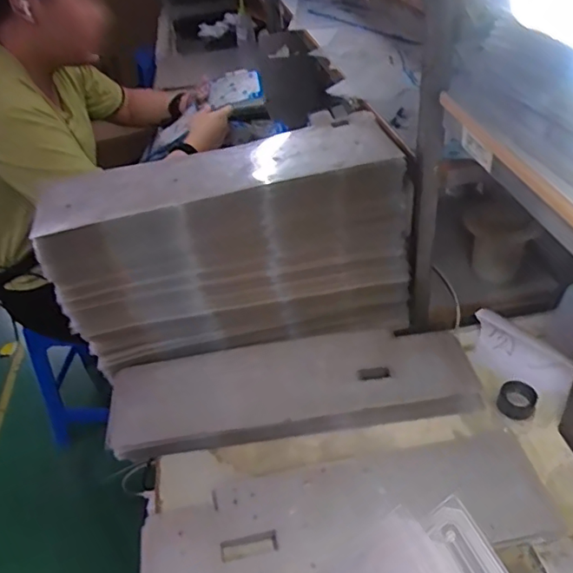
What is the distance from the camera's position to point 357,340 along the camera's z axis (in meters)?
0.685

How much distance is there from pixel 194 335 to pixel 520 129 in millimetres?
450

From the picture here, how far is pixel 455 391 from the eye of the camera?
2.079 feet

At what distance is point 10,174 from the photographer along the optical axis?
0.818 metres

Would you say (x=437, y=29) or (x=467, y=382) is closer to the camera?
(x=437, y=29)

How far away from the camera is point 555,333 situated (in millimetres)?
711

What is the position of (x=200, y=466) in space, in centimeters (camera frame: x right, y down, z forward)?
(-10.1, 21.2, 63.6)

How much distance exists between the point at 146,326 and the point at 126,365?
82 millimetres

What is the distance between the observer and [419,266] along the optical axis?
70.4 cm

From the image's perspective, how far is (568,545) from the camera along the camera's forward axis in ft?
1.753

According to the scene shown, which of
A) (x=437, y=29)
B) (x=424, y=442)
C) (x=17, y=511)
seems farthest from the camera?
(x=17, y=511)

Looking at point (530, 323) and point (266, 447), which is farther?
point (530, 323)

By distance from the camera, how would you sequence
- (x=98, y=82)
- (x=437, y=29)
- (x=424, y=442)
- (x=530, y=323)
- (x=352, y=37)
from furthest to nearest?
(x=98, y=82) → (x=352, y=37) → (x=530, y=323) → (x=424, y=442) → (x=437, y=29)

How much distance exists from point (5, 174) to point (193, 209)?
408 millimetres

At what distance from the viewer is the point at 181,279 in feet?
2.121

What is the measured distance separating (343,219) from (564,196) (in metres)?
0.301

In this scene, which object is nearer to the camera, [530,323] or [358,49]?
[530,323]

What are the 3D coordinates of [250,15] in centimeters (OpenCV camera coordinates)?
(-13.6, -102.1, 203.7)

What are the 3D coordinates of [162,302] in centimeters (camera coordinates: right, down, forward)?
(-15.0, 1.9, 65.6)

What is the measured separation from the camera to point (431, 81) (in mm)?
562

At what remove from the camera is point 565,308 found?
69.2 centimetres

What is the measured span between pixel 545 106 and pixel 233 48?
196.6 centimetres

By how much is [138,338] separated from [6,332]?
0.692 metres
